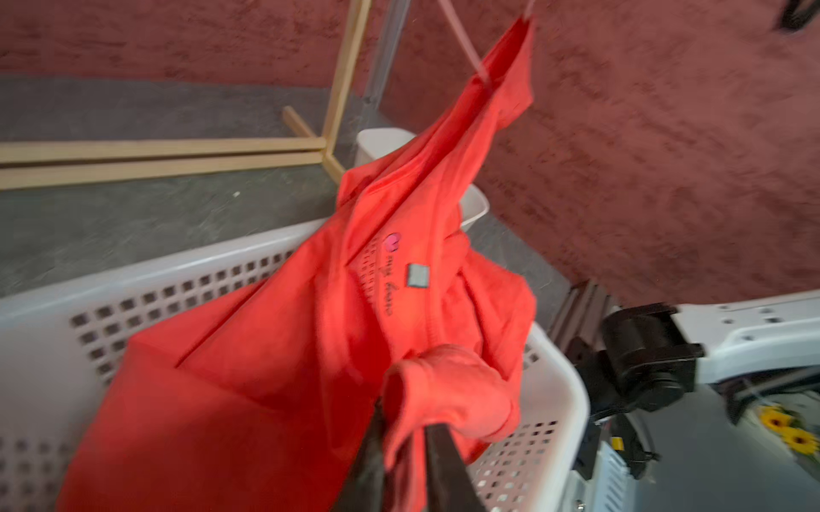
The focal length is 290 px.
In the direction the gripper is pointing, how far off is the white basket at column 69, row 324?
6.3 cm.
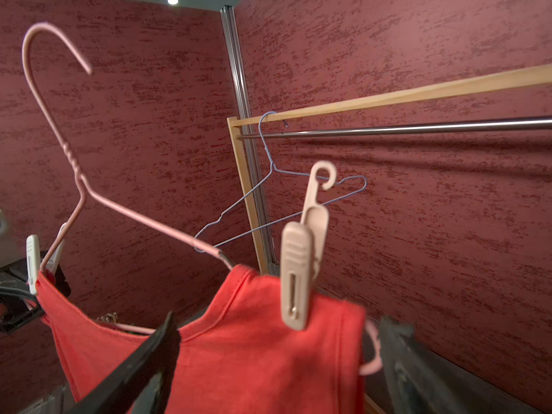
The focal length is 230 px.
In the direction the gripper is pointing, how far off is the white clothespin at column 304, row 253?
1.5 cm.
